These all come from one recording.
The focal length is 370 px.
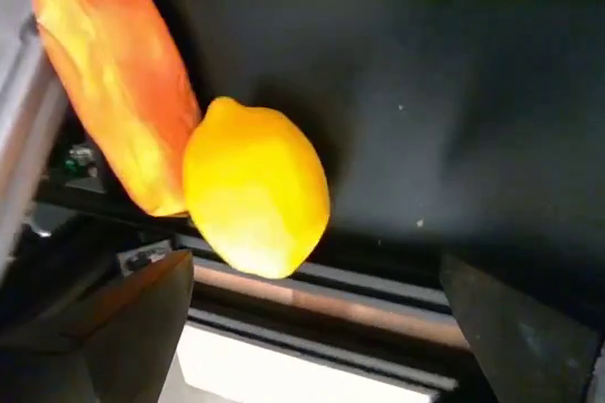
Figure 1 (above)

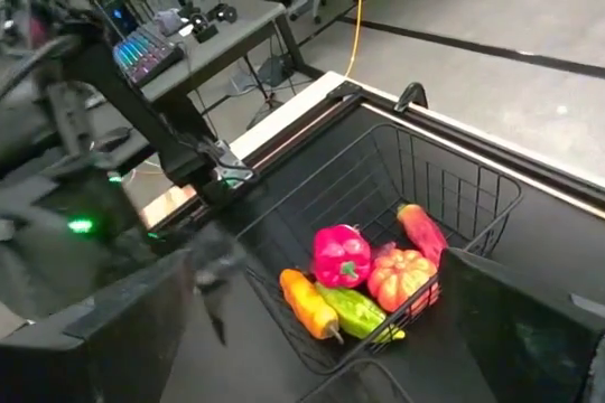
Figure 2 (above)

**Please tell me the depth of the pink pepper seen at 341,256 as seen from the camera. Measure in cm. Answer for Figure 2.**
43.2cm

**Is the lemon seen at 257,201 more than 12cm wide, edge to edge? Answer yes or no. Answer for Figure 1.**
No

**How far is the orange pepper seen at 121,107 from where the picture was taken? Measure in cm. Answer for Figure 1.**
12.9cm

